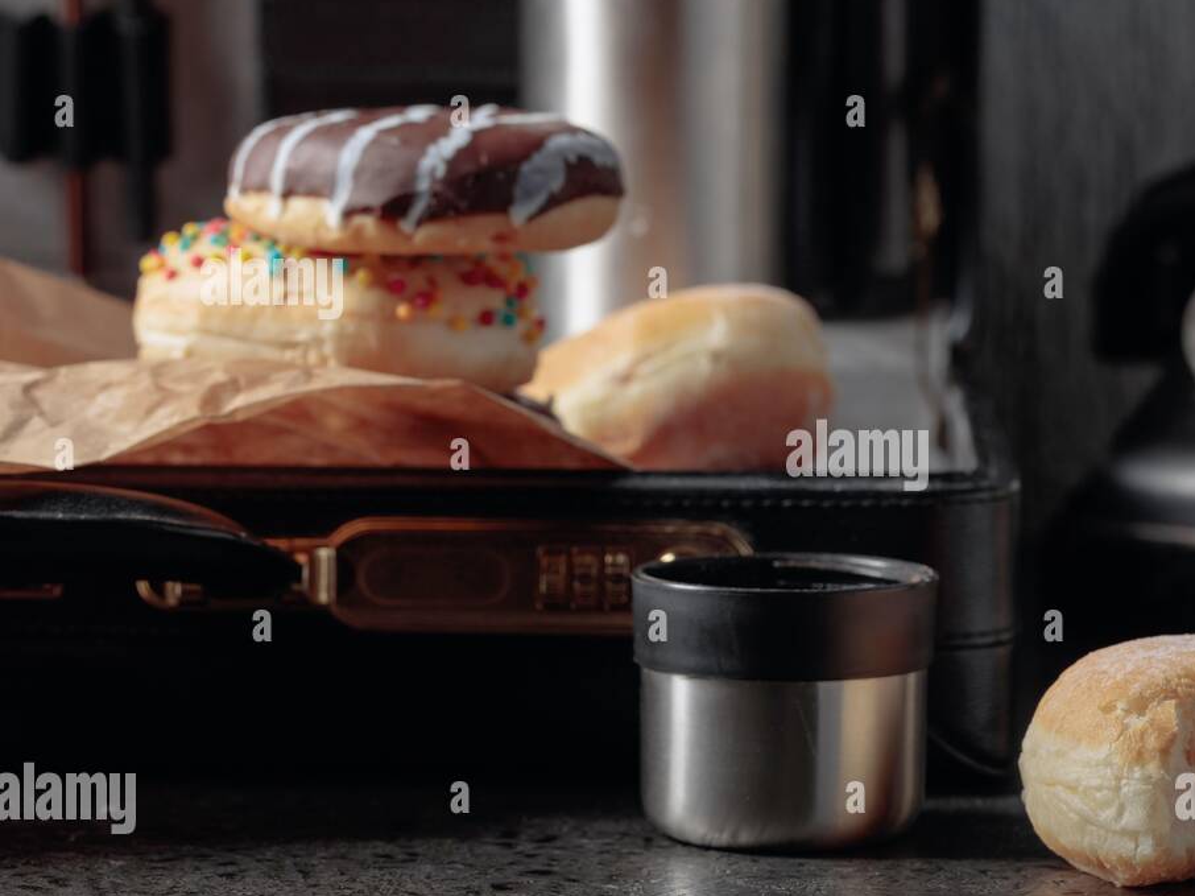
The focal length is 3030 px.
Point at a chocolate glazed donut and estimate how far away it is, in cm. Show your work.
Position in the image: (426, 182)
Edge pixels: (230, 178), (621, 185)
Apparent span = sqrt((621 - 230)**2 + (185 - 178)**2) = 391 px
Physical span ~ 9.2 cm
Distance = focal length * physical span / apparent span = 3030 * 9.2 / 391 = 71.3 cm
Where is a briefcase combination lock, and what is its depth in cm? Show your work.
Position in the image: (492, 570)
Edge pixels: (304, 581), (749, 549)
Apparent span = sqrt((749 - 304)**2 + (581 - 549)**2) = 446 px
Physical span ~ 10.0 cm
Distance = focal length * physical span / apparent span = 3030 * 10.0 / 446 = 67.9 cm
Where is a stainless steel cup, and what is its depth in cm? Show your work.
Position in the image: (782, 697)
Edge pixels: (656, 824), (926, 566)
Apparent span = sqrt((926 - 656)**2 + (824 - 566)**2) = 373 px
Physical span ~ 7.8 cm
Distance = focal length * physical span / apparent span = 3030 * 7.8 / 373 = 63.4 cm
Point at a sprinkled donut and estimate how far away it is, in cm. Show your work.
Position in the image: (335, 306)
Edge pixels: (139, 289), (541, 326)
Apparent span = sqrt((541 - 139)**2 + (326 - 289)**2) = 404 px
Physical span ~ 9.7 cm
Distance = focal length * physical span / apparent span = 3030 * 9.7 / 404 = 72.7 cm
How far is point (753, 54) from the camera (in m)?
0.941
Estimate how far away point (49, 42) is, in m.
0.962
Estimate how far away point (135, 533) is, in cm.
63.7
